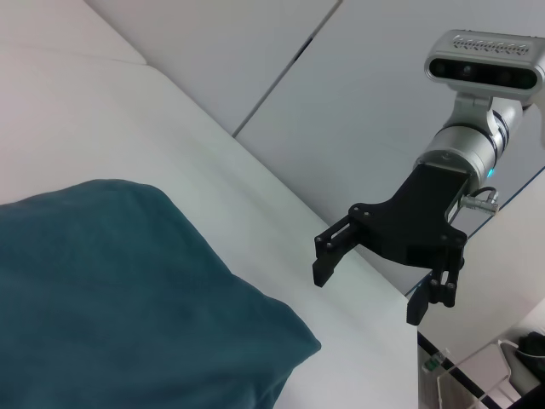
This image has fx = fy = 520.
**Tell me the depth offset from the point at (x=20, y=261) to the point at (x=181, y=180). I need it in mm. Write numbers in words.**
Two hundred sixty-one millimetres

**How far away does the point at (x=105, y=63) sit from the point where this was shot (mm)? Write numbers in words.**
Seven hundred twelve millimetres

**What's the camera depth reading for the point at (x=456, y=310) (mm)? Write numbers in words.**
Two thousand four hundred twenty-three millimetres

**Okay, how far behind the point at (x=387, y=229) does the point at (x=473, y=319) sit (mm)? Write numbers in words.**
Two thousand twenty-one millimetres

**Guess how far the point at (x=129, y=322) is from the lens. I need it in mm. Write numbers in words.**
Three hundred thirty-nine millimetres

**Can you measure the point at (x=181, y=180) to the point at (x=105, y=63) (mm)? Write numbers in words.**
Two hundred forty-four millimetres

